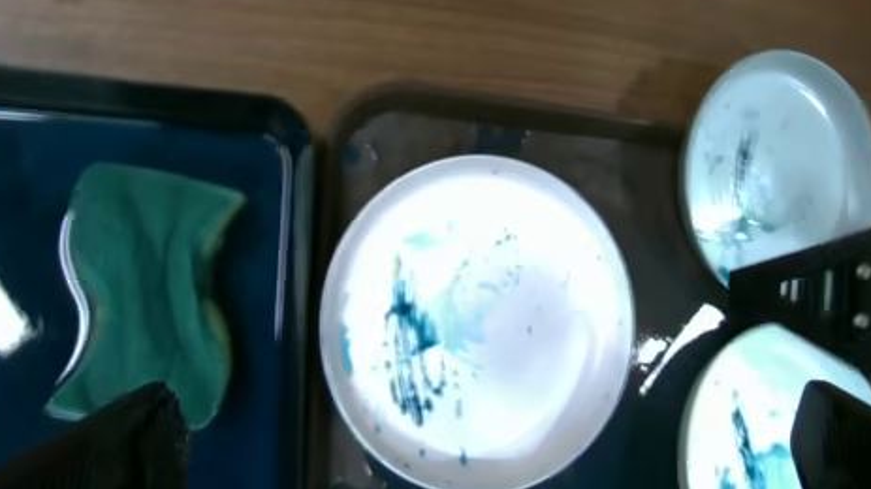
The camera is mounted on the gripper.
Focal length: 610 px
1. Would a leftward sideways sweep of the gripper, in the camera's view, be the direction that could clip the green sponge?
Yes
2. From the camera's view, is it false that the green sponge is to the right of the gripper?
Yes
